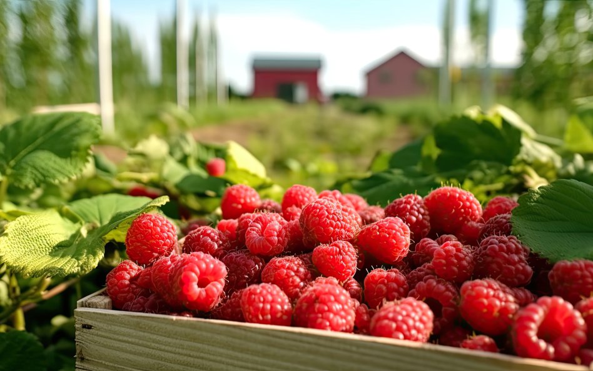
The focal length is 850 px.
Q1. Would you mind estimating how wide the raspberry near <548, 330> is? Use cm. Digits only.
A1. 2.1

Q2. distance from camera to the raspberry near <548, 330>? Use cm. Digits only.
A2. 24.0

